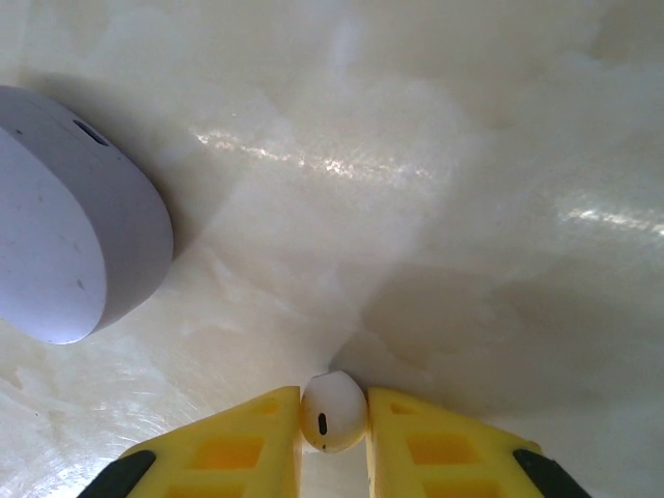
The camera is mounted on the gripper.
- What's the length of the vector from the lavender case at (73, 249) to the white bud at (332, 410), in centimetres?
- They're about 5.7 cm apart.
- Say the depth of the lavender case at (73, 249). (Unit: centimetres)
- Somewhere near 7.2 cm.
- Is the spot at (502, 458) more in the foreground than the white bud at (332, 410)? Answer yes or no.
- Yes
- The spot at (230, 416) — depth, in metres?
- Depth: 0.075 m.
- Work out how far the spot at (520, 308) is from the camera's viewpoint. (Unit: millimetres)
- Approximately 76 mm.
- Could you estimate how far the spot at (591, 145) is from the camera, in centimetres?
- I'd estimate 6.5 cm.
